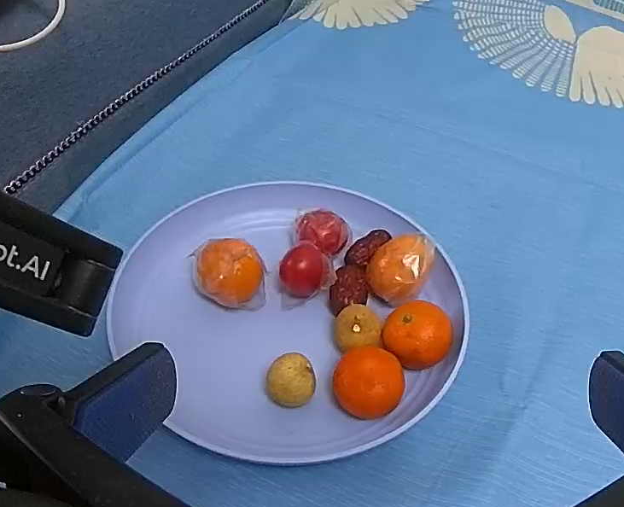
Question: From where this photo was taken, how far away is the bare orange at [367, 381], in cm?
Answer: 30.5

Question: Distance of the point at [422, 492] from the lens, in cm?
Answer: 28.7

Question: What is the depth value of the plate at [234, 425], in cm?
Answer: 31.1

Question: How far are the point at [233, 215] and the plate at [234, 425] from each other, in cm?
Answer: 14.4

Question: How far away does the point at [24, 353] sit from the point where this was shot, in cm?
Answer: 33.7

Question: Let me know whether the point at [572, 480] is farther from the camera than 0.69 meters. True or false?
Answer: False.

